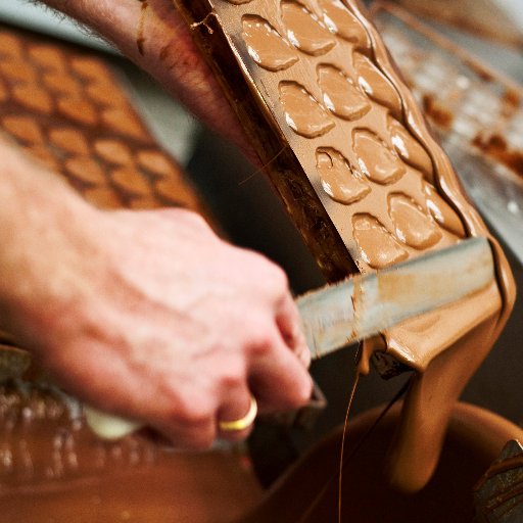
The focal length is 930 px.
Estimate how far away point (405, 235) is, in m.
0.59
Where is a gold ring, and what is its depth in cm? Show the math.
Location: (243, 420)
Edges: (225, 430), (256, 408)
Size in pixels = sqrt((256 - 225)^2 + (430 - 408)^2) = 38 px
Actual size ≈ 1.9 cm
Depth = focal length * actual size / size in pixels = 930 * 1.9 / 38 = 46.5 cm
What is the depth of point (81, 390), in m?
0.42
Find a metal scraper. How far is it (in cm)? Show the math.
Location: (370, 305)
Edges: (91, 428), (489, 253)
Size in pixels = sqrt((489 - 91)^2 + (428 - 253)^2) = 435 px
Actual size ≈ 24.5 cm
Depth = focal length * actual size / size in pixels = 930 * 24.5 / 435 = 52.4 cm
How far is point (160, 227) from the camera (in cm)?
45.1
